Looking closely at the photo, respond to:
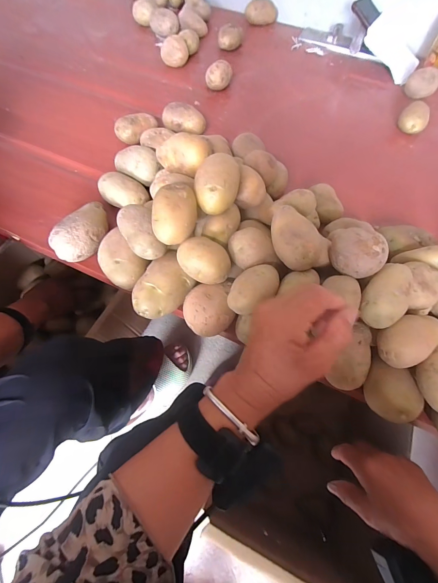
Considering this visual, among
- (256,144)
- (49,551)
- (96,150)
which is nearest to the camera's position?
(49,551)

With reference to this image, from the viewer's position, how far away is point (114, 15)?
69.3cm

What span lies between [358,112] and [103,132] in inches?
18.24

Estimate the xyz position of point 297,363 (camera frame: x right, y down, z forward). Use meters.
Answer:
(0.058, 0.054, 0.209)

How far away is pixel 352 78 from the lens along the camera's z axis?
559 mm

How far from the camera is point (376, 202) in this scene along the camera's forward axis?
432 mm

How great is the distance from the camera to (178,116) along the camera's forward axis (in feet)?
1.537

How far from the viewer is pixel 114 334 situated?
1.831ft

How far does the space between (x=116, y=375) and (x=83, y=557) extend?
0.169 meters

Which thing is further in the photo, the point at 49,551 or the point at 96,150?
the point at 96,150

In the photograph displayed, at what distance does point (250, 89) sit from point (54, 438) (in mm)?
646

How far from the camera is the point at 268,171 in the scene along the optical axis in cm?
37.4

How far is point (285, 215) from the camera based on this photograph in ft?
1.021

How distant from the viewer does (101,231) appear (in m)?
0.385

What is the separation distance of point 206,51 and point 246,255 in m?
0.552

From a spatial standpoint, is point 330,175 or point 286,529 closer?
point 330,175

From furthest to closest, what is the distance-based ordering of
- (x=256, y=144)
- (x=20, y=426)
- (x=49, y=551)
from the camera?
(x=256, y=144), (x=20, y=426), (x=49, y=551)

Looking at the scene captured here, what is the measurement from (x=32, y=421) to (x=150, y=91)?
578 mm

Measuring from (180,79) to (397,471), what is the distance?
718 millimetres

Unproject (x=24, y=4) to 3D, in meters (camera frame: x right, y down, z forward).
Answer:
(-0.483, -0.715, 0.712)

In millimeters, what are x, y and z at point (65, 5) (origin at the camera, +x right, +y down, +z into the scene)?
(-391, -732, 727)

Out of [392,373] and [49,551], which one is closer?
[49,551]

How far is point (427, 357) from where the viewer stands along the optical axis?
0.907ft
